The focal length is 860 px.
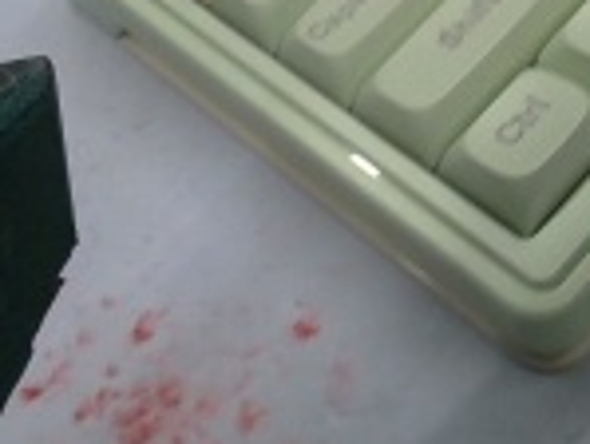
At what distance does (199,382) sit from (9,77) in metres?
0.075

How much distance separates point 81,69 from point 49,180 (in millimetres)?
110

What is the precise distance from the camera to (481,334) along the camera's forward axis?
0.142 metres

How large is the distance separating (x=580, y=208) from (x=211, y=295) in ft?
0.233

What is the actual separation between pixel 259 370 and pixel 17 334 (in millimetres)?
67

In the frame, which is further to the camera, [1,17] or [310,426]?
[1,17]

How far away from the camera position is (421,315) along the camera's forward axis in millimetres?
147

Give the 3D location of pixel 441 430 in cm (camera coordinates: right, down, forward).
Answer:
(2.3, 3.3, 13.8)

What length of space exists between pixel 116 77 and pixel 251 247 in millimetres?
59

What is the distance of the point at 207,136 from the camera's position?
0.180 meters

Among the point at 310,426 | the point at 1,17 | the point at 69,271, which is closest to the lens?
the point at 310,426

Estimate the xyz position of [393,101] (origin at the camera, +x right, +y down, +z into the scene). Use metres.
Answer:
(0.015, -0.019, 0.132)

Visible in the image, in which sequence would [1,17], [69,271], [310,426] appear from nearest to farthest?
[310,426]
[69,271]
[1,17]

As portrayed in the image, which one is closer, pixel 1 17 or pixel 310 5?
pixel 310 5

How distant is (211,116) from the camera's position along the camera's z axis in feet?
0.597

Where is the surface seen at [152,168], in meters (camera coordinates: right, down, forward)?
(-0.030, -0.011, 0.181)

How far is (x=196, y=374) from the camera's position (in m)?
0.157

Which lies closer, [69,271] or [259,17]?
[259,17]

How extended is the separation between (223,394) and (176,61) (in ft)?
0.215

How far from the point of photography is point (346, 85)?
0.140 m

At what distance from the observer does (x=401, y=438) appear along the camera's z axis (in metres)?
0.139

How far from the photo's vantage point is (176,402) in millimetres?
156

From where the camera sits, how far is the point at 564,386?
13.4cm
